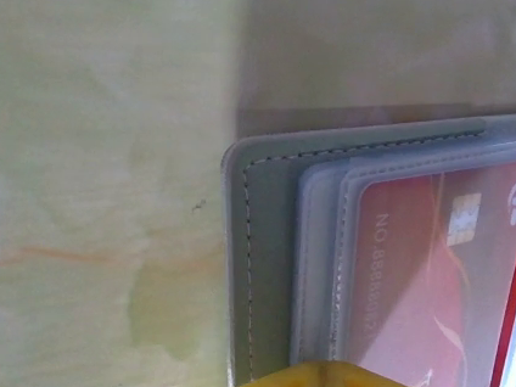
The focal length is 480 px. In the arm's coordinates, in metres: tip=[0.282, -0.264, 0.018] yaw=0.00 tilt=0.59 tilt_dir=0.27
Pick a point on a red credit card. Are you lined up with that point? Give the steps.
Red credit card: pixel (443, 239)
Going straight down, the gripper lands at: (323, 357)
Gap right in the image ≈ 0.027 m
Gap up in the image ≈ 0.021 m
Image right, in the arm's axes = (cos(yaw), sin(yaw)) = (cos(0.00), sin(0.00)) = (1.000, 0.000)
Image up, in the arm's axes = (-sin(yaw), cos(yaw)) = (0.000, 1.000)
Move = gap right × image right + gap up × image up = 0.027 × (1.000, 0.000) + 0.021 × (0.000, 1.000) = (0.027, 0.021) m
New position = tip + move = (0.282, -0.264) + (0.027, 0.021) = (0.309, -0.243) m
Distance to move = √(0.027² + 0.021²) = 0.034 m
Lined up (within 0.02 m)? 0.034 ≥ 0.02, so no
